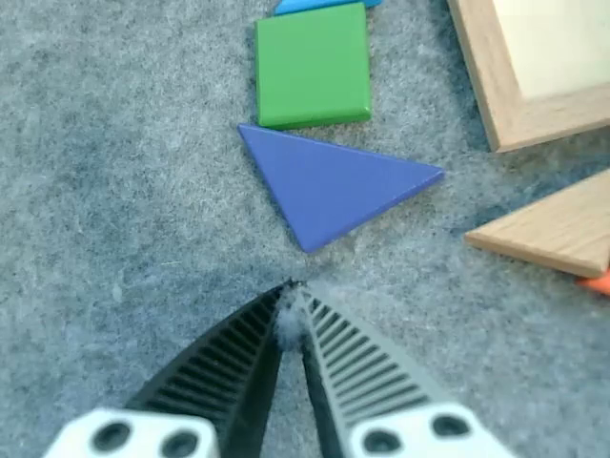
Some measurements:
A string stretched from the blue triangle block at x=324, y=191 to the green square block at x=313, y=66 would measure 4 cm.
